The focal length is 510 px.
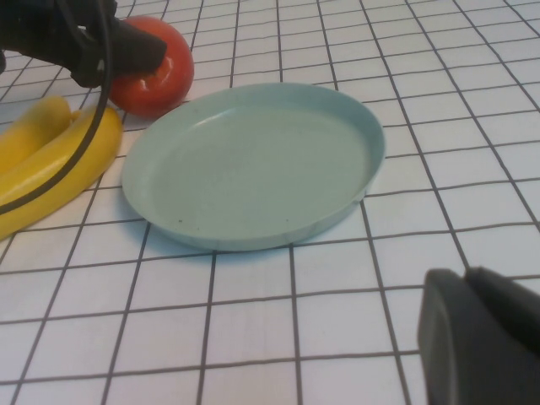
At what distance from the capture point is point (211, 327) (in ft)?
0.959

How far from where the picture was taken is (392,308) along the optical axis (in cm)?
28.6

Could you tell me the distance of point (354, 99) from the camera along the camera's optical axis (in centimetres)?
41.6

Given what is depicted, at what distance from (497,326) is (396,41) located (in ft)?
1.623

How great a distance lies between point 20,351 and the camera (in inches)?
11.72

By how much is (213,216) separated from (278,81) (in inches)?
7.87

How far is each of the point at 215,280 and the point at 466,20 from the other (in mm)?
414

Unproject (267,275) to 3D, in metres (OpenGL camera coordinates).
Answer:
(0.000, -0.038, -0.317)

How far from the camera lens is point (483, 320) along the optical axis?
3.57 inches

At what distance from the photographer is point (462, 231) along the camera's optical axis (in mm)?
324

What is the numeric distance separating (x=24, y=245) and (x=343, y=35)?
15.29 inches

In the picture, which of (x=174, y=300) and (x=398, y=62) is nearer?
(x=174, y=300)

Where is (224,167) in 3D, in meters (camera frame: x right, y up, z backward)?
(-0.034, 0.036, -0.399)

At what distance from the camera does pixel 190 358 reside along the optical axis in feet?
0.914

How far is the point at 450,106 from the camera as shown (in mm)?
429

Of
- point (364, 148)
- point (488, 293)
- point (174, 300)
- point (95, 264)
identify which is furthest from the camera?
point (364, 148)

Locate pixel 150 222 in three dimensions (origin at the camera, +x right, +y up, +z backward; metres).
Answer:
(-0.077, -0.006, -0.337)

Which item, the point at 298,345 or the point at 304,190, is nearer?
the point at 298,345

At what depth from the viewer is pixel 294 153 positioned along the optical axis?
15.77 inches

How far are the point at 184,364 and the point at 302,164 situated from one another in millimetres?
178

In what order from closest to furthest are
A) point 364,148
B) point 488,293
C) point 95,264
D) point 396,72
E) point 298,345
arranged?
point 488,293 < point 298,345 < point 95,264 < point 364,148 < point 396,72

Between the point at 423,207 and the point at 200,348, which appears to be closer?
the point at 200,348

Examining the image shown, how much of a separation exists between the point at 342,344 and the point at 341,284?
4.1cm
